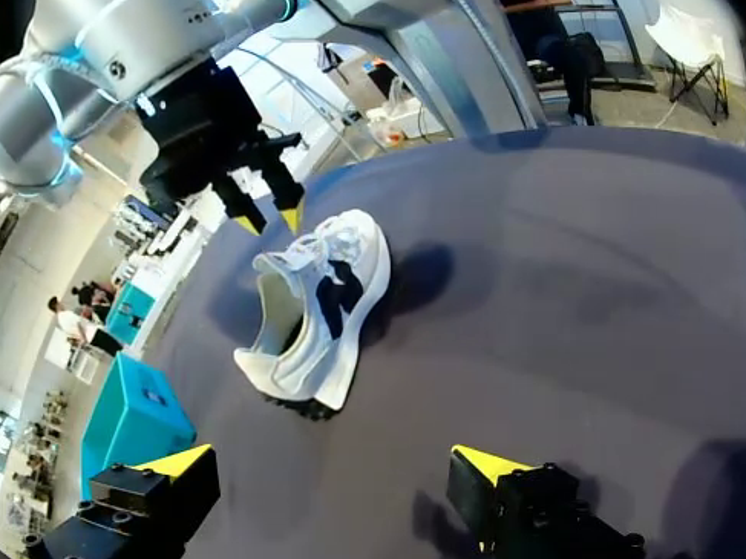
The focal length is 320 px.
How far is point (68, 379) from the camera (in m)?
5.96
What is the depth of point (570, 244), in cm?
26.1
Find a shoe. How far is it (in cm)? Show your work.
Position in the image: (322, 287)
Endpoints: (258, 284), (362, 324)
Size in pixels = √((362 − 258)² + (324 − 284)²) = 111 px
Physical size ≈ 13.1 cm
Depth = focal length × physical size ÷ size in pixels = 320 × 13.1 ÷ 111 = 37.8 cm
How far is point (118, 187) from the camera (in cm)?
481.7
